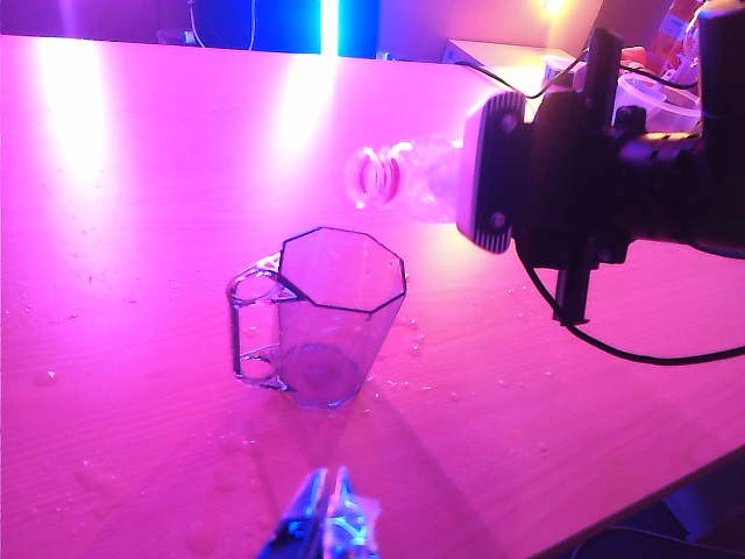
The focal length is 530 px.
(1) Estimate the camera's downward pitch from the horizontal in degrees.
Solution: ~39 degrees
